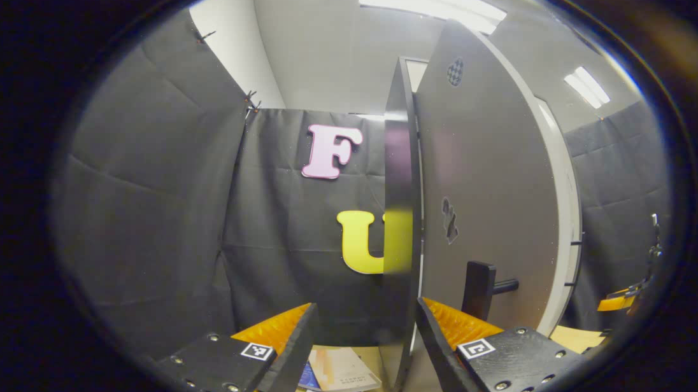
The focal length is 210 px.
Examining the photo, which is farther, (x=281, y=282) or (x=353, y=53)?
(x=353, y=53)

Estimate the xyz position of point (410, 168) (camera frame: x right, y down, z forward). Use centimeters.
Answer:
(10.9, -5.5, 34.8)

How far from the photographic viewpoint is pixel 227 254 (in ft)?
2.401

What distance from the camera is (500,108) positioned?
12.9 cm

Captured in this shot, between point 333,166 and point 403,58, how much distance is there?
0.660 m

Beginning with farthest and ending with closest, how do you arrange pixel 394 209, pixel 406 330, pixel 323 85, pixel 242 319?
pixel 323 85, pixel 242 319, pixel 394 209, pixel 406 330

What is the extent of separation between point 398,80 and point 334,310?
3.199ft

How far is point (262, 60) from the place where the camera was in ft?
4.890

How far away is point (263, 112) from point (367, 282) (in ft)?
3.858

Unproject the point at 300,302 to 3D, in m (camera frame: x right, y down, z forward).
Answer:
(-0.215, 0.514, 0.741)

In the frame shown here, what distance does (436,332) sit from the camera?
0.079 metres

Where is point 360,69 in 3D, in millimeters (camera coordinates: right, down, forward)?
(95, -1541, 1773)

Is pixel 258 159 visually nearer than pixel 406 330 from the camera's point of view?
No

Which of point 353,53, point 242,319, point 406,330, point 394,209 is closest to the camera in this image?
point 406,330

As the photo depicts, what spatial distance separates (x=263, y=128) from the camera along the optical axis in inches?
39.34

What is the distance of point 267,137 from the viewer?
3.227 feet

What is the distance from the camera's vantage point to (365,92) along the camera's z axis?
216.4 cm

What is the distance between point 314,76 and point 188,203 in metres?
2.101

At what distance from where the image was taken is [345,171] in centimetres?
97.5

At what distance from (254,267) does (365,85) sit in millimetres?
2291

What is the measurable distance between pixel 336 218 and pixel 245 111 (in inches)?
33.08

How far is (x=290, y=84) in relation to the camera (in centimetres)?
206.5

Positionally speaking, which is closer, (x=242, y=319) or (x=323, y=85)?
(x=242, y=319)
